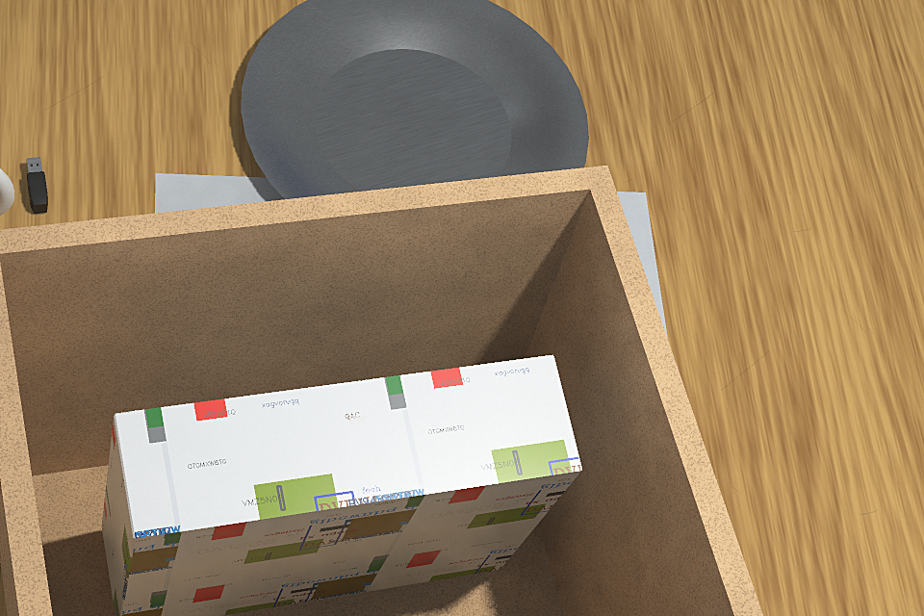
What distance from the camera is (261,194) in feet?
3.712

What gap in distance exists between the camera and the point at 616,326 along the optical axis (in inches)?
34.85

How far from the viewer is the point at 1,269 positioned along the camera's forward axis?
2.734 ft

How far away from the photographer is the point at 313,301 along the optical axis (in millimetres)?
923

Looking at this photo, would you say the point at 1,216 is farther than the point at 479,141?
No

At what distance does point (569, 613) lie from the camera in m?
1.008

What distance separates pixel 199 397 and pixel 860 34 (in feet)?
1.843

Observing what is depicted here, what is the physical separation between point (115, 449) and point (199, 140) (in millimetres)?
342

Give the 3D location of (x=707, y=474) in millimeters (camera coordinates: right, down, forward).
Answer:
(107, 73, 825)

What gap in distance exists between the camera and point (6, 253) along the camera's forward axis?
2.704ft

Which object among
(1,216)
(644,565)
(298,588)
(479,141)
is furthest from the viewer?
(479,141)

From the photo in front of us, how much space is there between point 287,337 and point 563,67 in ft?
1.116

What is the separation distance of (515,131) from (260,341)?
30.3 centimetres

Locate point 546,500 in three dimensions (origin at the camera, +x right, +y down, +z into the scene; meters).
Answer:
(0.041, 0.093, 0.908)

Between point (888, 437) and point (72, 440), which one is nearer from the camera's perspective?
point (72, 440)

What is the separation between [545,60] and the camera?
3.951 ft

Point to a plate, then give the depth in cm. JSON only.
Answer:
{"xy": [407, 97], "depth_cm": 118.5}

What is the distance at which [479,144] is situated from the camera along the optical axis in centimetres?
117.5
